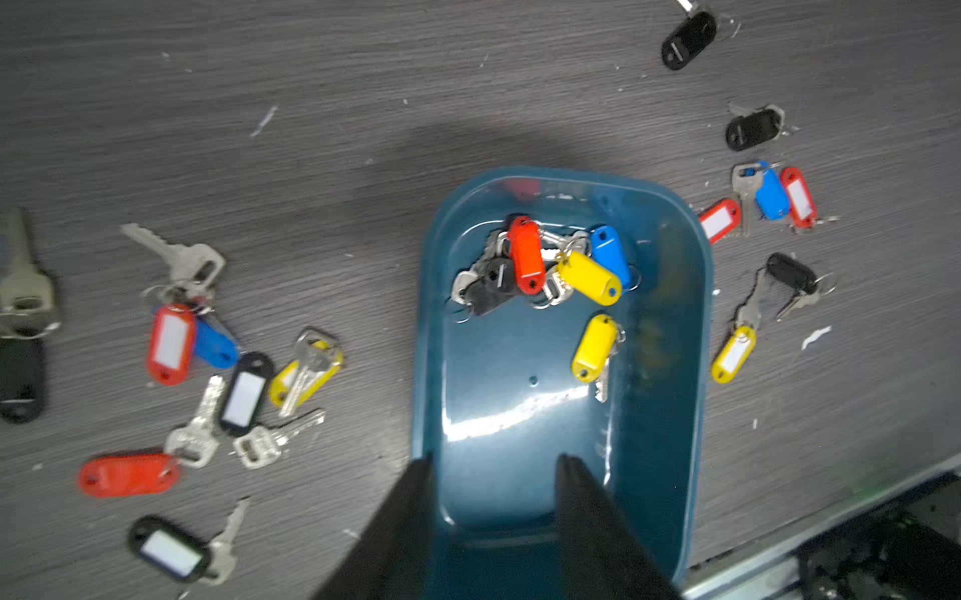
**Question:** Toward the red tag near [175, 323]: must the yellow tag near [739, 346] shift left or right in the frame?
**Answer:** left

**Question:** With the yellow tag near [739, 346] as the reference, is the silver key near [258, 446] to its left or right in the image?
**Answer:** left

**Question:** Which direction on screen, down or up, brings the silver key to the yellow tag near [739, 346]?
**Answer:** up

